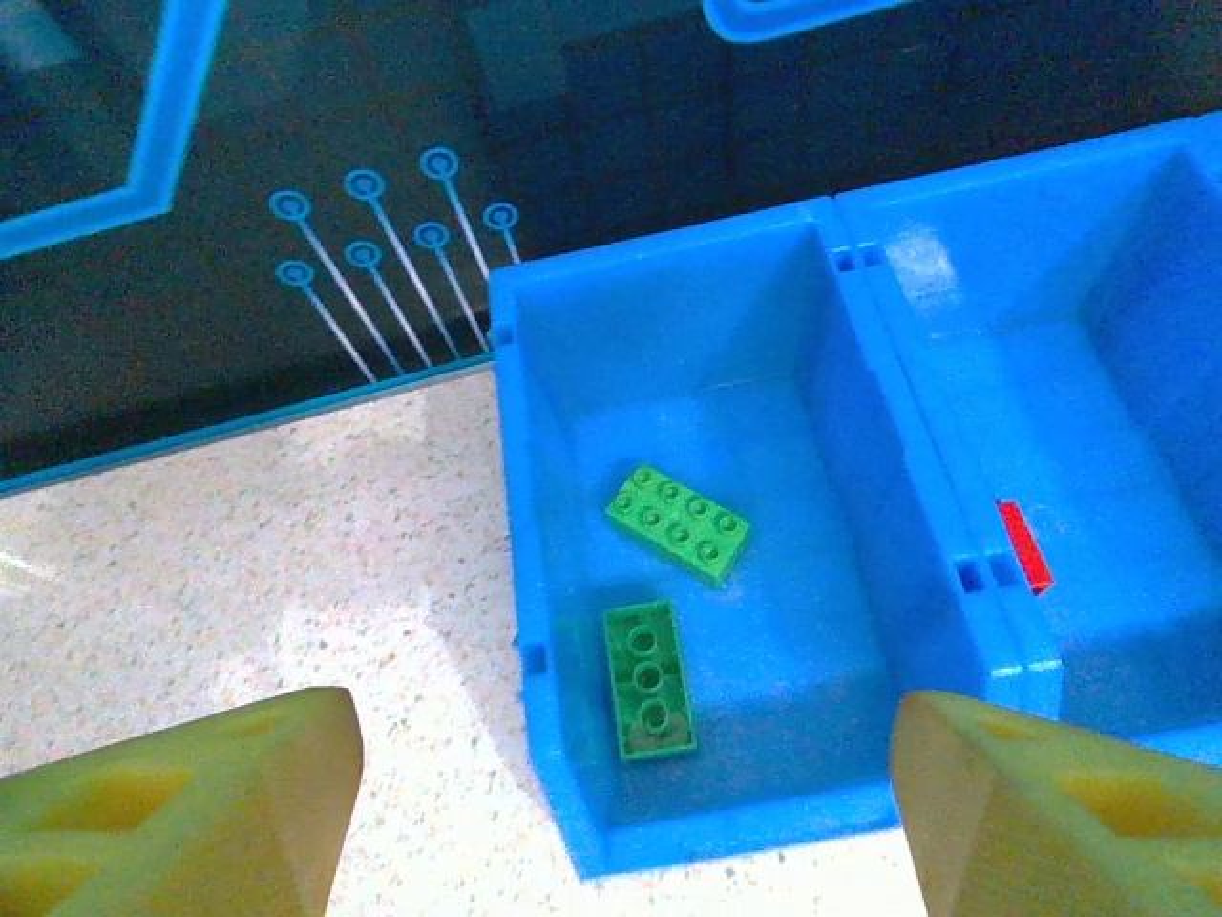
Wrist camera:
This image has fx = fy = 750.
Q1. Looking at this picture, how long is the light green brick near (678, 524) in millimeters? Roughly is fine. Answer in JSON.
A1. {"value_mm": 67}

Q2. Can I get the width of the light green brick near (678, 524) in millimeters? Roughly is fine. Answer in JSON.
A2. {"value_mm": 34}

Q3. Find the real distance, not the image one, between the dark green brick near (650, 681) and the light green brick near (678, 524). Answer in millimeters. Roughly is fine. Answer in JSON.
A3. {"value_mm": 73}

